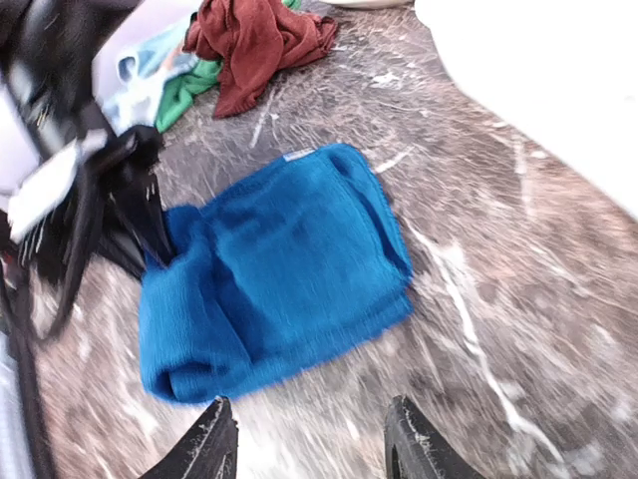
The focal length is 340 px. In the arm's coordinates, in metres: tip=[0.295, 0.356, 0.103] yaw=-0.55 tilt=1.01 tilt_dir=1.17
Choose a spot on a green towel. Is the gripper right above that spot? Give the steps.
Green towel: at (184, 87)
Going straight down, the gripper lands at: (350, 420)
Error right in the image ≈ -0.181 m
Error up in the image ≈ 0.363 m
Image right, in the arm's axes = (cos(yaw), sin(yaw)) = (cos(-0.55), sin(-0.55)) = (0.853, -0.523)
Image up, in the arm's axes = (-sin(yaw), cos(yaw)) = (0.523, 0.853)
Move = error right * image right + error up * image up = -0.181 * (0.853, -0.523) + 0.363 * (0.523, 0.853) = (0.035, 0.404) m
Goal = tip + move = (0.295, 0.356) + (0.035, 0.404) = (0.330, 0.760) m
Distance to move = sqrt(0.035^2 + 0.404^2) = 0.406 m
Lined up (within 0.02 m)? 0.406 >= 0.02, so no
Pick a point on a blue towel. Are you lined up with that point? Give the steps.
Blue towel: at (291, 271)
Going straight down, the gripper lands at: (350, 420)
Error right in the image ≈ -0.031 m
Error up in the image ≈ 0.091 m
Image right, in the arm's axes = (cos(yaw), sin(yaw)) = (cos(-0.55), sin(-0.55)) = (0.853, -0.523)
Image up, in the arm's axes = (-sin(yaw), cos(yaw)) = (0.523, 0.853)
Move = error right * image right + error up * image up = -0.031 * (0.853, -0.523) + 0.091 * (0.523, 0.853) = (0.021, 0.094) m
Goal = tip + move = (0.295, 0.356) + (0.021, 0.094) = (0.316, 0.450) m
Distance to move = sqrt(0.021^2 + 0.094^2) = 0.096 m
Lined up (within 0.02 m)? 0.096 >= 0.02, so no
